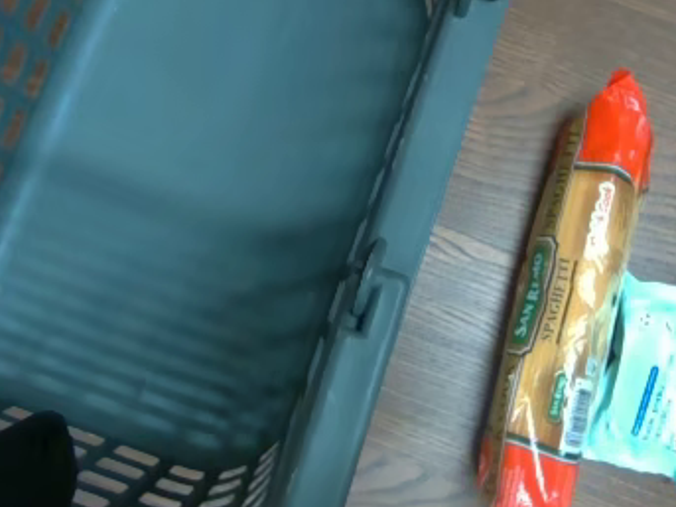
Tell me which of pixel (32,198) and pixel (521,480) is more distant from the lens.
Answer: Pixel (32,198)
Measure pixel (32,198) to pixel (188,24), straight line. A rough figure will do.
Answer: 16 centimetres
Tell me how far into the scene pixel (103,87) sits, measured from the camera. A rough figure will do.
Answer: 45 centimetres
